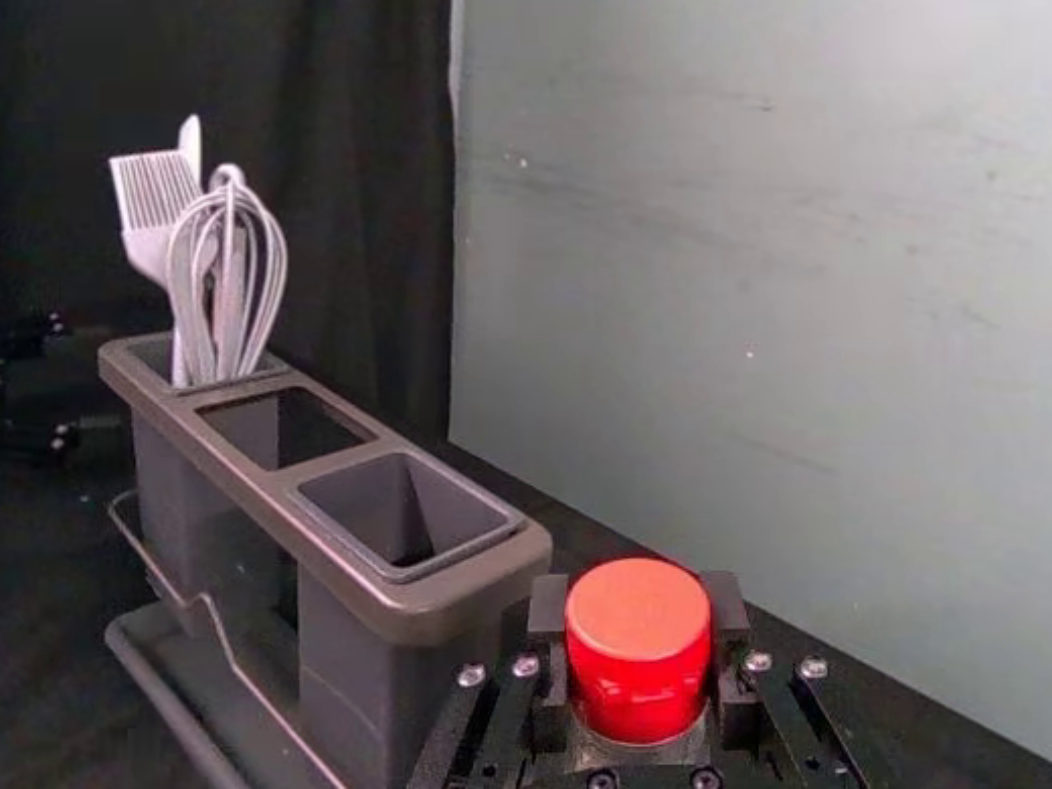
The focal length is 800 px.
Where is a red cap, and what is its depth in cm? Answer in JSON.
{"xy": [638, 650], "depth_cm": 12.3}
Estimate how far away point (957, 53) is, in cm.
63.3
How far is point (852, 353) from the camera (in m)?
0.733
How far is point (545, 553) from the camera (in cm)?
24.7
